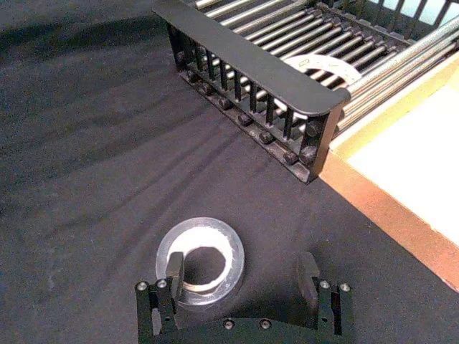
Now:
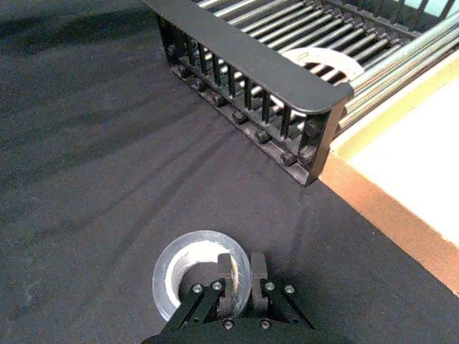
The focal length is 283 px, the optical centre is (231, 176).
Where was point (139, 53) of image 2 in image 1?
[149, 59]
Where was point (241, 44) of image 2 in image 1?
[246, 51]
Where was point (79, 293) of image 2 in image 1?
[97, 280]
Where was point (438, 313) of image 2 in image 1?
[428, 299]
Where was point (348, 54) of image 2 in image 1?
[347, 60]
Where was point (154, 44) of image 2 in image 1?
[164, 50]
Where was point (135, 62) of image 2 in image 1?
[146, 68]
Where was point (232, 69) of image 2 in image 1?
[238, 74]
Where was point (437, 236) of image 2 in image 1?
[426, 228]
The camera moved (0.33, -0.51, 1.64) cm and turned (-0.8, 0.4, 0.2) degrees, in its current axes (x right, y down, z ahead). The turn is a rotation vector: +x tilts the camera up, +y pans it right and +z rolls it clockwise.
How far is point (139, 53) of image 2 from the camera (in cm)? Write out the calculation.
In image 1: (149, 59)
Lens distortion: small
Corrected for the turn = (149, 59) rotated by (0.8, -0.4, -0.2) degrees = (146, 54)
Parallax in x = 146 − 139 = 7 px, too small to triangulate
Estimated depth ≈ 35.4 cm
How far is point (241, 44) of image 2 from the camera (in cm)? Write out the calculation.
In image 1: (246, 51)
Lens distortion: small
Corrected for the turn = (246, 51) rotated by (0.8, -0.4, -0.2) degrees = (244, 46)
Parallax in x = 244 − 241 = 3 px, too small to triangulate
Estimated depth ≈ 19.1 cm
